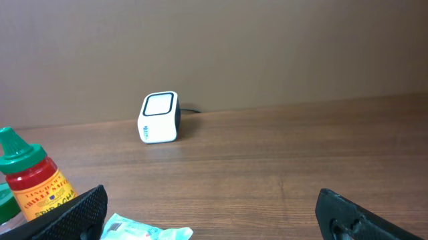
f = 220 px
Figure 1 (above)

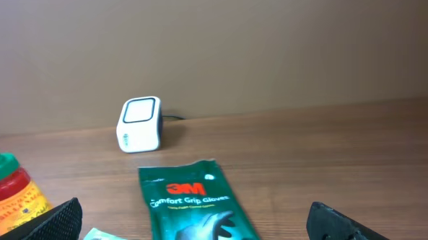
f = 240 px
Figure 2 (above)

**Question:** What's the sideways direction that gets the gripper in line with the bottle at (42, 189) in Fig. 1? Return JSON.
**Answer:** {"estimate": "left"}

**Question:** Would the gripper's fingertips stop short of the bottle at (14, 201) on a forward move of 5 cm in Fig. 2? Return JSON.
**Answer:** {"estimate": true}

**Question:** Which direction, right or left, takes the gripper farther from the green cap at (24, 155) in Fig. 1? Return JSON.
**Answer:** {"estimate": "right"}

